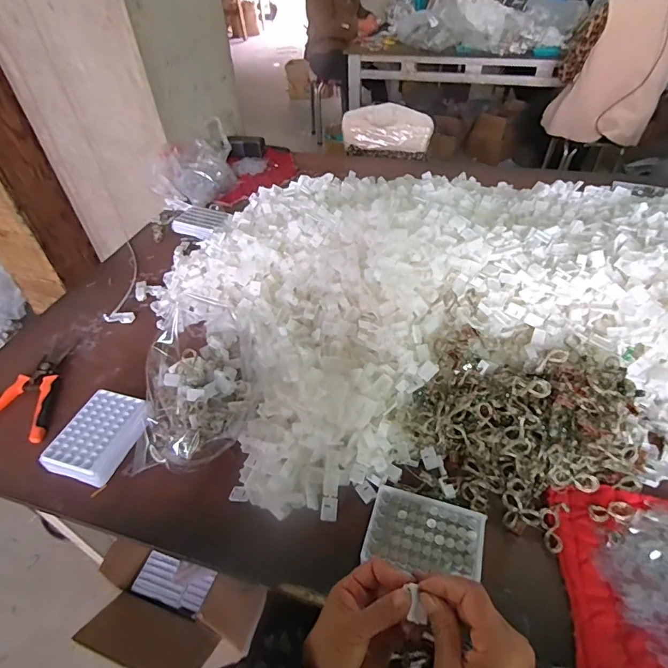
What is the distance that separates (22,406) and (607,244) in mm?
992

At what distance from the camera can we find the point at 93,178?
1.303 m

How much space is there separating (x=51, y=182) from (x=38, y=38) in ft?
1.317

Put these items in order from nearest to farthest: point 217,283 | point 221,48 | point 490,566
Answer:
point 490,566, point 217,283, point 221,48

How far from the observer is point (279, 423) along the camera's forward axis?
60.7 cm

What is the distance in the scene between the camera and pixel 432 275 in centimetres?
65.4

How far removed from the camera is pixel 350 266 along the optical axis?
27.92 inches

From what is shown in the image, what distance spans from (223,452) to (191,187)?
0.813 metres

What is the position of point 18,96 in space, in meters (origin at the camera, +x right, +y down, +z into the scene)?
(-0.883, -0.666, 1.191)

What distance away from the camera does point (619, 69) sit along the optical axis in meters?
1.822

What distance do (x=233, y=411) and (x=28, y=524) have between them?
3.630 ft

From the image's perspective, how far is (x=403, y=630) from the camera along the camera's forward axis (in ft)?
1.177

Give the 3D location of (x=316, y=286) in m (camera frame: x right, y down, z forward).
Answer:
(-0.031, -0.082, 0.735)

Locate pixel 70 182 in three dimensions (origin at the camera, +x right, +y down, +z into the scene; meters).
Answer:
(-0.829, -0.476, 1.338)

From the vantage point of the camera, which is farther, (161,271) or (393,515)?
(161,271)

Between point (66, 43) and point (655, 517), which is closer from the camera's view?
point (655, 517)

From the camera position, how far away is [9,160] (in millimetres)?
1211

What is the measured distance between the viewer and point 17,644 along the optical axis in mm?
1062

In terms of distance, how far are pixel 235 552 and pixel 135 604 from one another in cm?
58.6

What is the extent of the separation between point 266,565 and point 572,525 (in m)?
0.376

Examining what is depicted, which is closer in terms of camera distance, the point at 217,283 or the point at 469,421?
the point at 469,421

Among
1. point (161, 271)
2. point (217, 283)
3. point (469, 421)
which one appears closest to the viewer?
point (469, 421)

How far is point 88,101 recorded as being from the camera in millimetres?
1143
